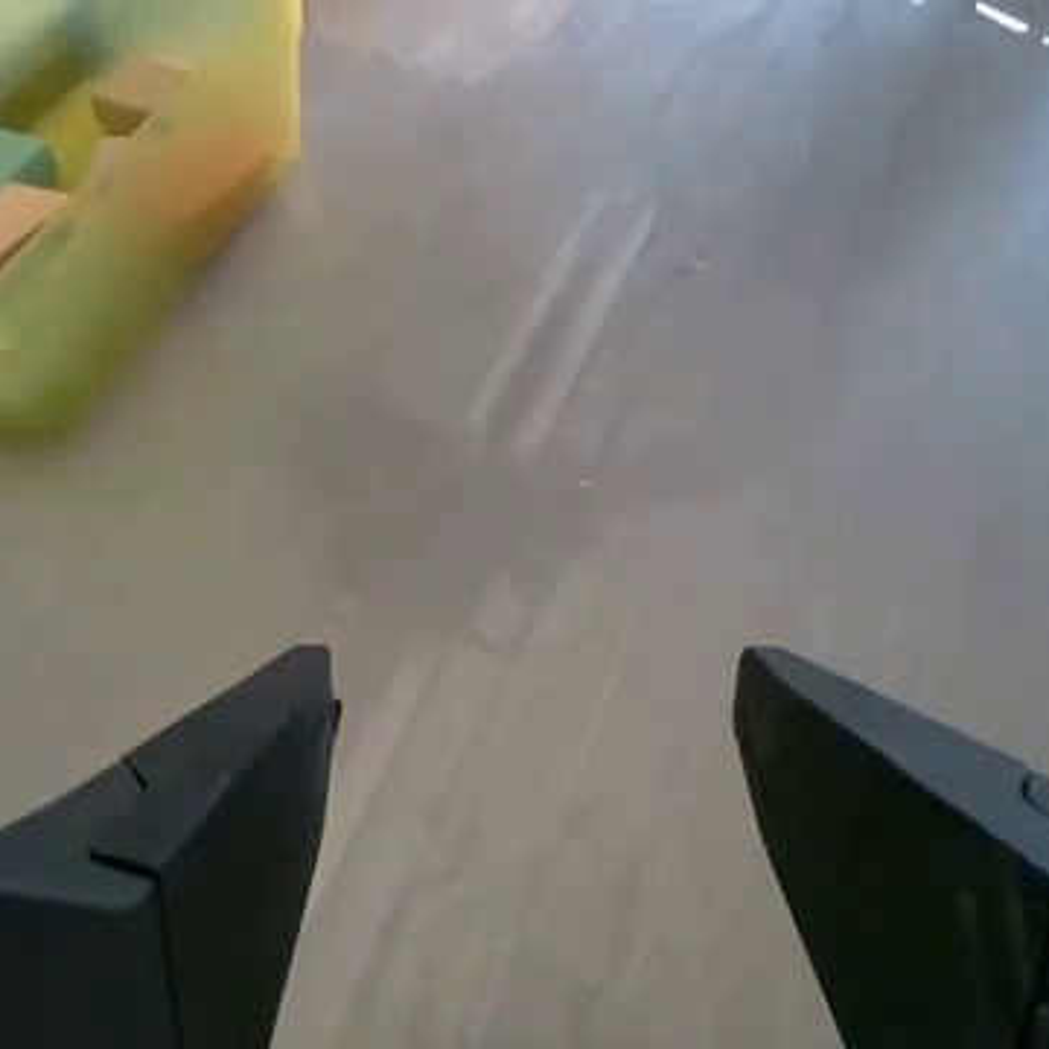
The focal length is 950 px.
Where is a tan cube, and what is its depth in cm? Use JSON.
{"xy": [135, 88], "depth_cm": 36.7}
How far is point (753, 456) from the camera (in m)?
0.285
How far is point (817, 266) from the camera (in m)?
0.325
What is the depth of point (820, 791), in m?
0.085
